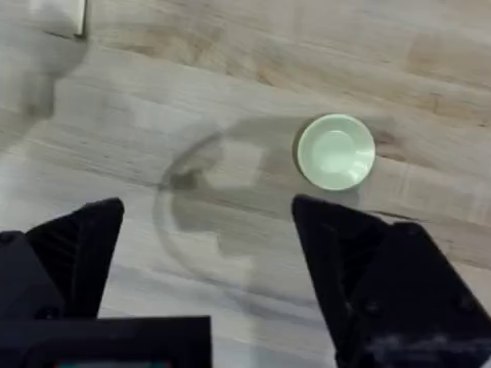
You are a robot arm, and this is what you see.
> Verify: width of the pale yellow plate > 61mm?
yes
